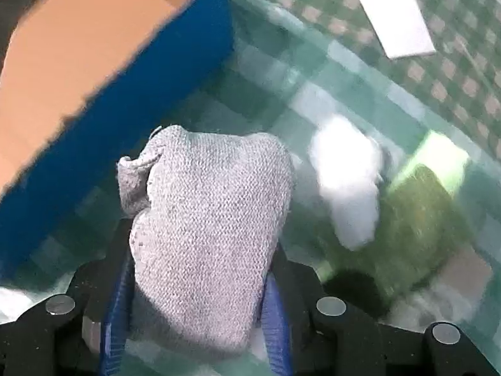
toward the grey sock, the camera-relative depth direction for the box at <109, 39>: closer
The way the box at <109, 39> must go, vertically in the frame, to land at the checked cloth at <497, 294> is down.
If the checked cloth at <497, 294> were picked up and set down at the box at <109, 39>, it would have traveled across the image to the left.
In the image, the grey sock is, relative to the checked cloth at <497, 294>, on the left.
